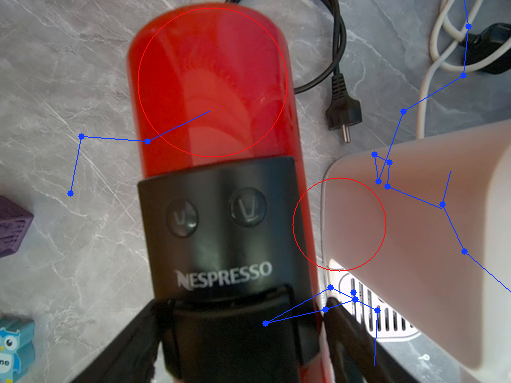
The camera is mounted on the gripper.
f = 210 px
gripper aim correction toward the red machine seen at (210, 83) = 1.2 cm left, 8.5 cm up
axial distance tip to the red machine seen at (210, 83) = 2.3 cm
